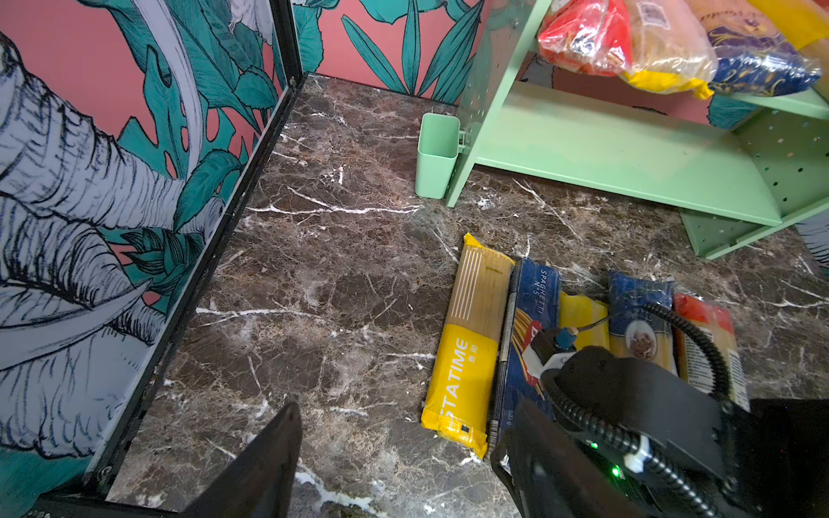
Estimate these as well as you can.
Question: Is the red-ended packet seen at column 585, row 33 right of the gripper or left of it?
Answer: Right.

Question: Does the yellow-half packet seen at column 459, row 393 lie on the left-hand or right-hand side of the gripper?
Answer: Right.

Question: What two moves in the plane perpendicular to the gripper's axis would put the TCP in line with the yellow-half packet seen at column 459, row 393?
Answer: 2.7 in to the right, 8.7 in down.

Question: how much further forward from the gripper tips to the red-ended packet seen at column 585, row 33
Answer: 8.6 in.

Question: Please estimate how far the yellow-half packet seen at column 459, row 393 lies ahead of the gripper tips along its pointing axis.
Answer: 7.3 in.

